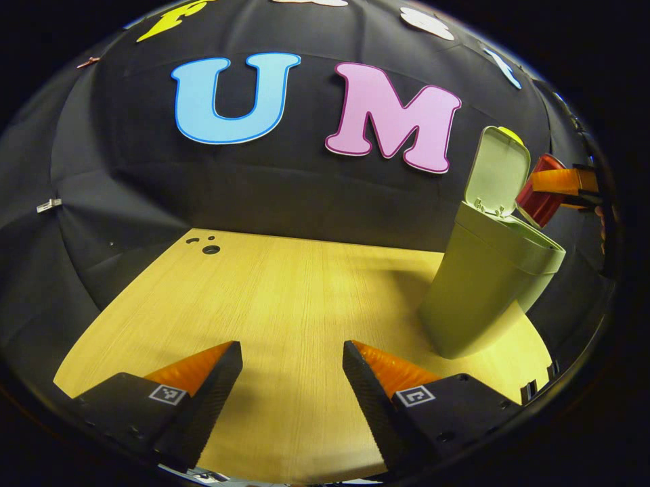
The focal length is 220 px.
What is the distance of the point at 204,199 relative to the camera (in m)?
0.55

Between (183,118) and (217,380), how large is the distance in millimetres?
596

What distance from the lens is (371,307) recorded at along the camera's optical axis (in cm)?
46.5

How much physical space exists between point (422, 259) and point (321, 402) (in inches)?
23.93

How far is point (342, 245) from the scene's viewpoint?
0.71 metres

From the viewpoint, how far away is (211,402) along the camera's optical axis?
0.07 m

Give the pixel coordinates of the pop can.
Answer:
[537, 196]

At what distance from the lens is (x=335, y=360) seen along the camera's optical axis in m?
0.32

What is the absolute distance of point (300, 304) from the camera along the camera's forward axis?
44.1cm

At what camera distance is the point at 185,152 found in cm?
43.4

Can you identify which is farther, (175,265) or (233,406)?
(175,265)

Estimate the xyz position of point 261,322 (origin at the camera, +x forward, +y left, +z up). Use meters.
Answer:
(0.373, 0.116, -0.170)

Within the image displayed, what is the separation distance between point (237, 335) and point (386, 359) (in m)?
0.31

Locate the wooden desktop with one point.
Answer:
(290, 304)

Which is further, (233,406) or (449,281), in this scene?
(449,281)

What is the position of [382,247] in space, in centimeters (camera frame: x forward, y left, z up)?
(74.0, -20.4, -1.4)

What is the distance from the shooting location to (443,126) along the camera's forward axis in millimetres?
454

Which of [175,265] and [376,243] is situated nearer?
[175,265]

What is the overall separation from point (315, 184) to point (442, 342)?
520 millimetres
